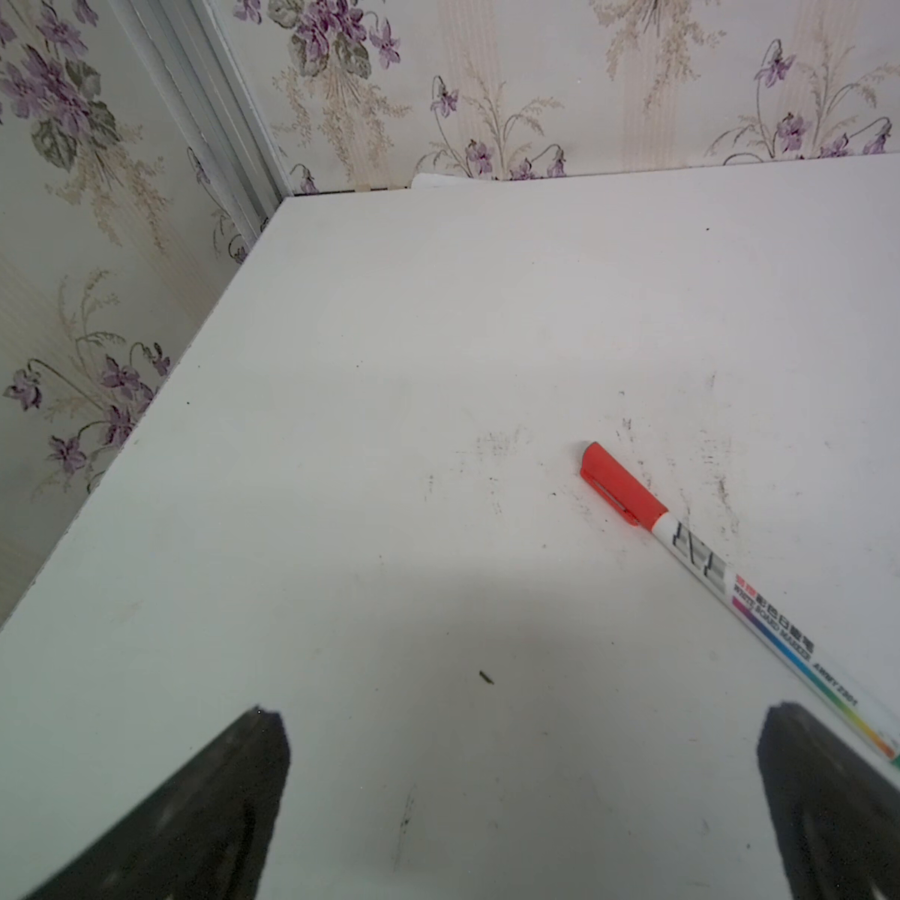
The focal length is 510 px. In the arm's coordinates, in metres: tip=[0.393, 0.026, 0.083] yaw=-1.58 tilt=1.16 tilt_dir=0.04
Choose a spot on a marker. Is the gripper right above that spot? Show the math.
Marker: at (748, 604)
Going straight down, the gripper lands at: (554, 791)
Gap right in the image: about 0.070 m
Gap up in the image: about 0.049 m
Image right, in the arm's axes = (cos(yaw), sin(yaw)) = (cos(-1.58), sin(-1.58)) = (-0.009, -1.000)
Image up, in the arm's axes = (-sin(yaw), cos(yaw)) = (1.000, -0.009)
Move = gap right * image right + gap up * image up = 0.070 * (-0.009, -1.000) + 0.049 * (1.000, -0.009) = (0.048, -0.070) m
Target = tip + move = (0.393, 0.026) + (0.048, -0.070) = (0.441, -0.044) m
Length of the move = sqrt(0.048^2 + (-0.070)^2) = 0.085 m
Lined up (within 0.02 m)? 0.085 >= 0.02, so no
